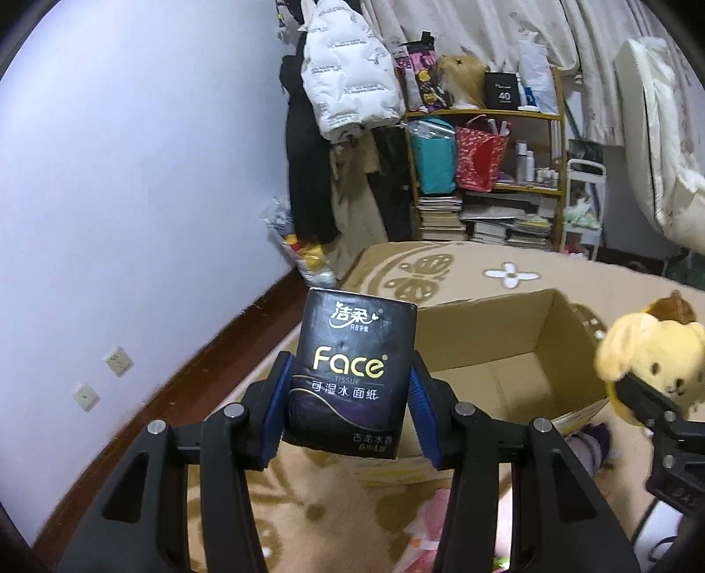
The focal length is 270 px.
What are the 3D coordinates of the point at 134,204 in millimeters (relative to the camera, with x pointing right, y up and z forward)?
(-735, 287, 683)

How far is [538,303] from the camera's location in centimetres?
25.3

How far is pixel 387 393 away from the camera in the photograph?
94 millimetres

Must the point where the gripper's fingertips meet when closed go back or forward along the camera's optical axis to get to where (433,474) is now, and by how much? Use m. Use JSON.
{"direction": "forward", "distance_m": 0.063}

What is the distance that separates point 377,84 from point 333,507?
103.2cm

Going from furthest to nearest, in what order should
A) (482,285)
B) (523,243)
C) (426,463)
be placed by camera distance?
(523,243)
(482,285)
(426,463)

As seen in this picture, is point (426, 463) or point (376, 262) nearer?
point (426, 463)

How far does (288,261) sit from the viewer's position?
1.368m

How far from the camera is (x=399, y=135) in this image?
3.529 feet

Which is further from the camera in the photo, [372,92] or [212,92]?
[212,92]

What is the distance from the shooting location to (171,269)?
85.4 cm

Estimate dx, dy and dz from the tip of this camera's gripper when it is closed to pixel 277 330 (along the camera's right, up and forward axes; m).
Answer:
(-0.329, -0.159, 1.081)

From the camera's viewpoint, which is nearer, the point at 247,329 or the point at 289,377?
the point at 289,377

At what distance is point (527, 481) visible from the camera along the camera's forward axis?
0.047 metres

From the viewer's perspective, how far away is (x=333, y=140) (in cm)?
87.2

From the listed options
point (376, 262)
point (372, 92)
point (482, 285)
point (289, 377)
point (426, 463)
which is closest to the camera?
point (289, 377)

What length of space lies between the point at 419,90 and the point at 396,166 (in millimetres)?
406

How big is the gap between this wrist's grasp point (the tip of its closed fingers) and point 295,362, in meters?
0.039

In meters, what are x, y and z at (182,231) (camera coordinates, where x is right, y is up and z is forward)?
(-0.625, 0.214, 0.869)

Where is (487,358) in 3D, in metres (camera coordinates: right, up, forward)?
(0.177, -0.090, 0.306)

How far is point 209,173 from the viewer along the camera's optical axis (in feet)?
2.972

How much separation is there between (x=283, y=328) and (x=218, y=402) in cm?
46.0

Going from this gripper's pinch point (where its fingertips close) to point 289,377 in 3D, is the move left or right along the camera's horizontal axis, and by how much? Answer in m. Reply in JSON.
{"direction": "left", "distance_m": 0.022}

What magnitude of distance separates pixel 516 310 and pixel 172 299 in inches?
41.30

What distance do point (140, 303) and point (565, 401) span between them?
1.131 meters

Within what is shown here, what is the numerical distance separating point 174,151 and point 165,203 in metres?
0.201

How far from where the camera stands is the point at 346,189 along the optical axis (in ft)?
3.626
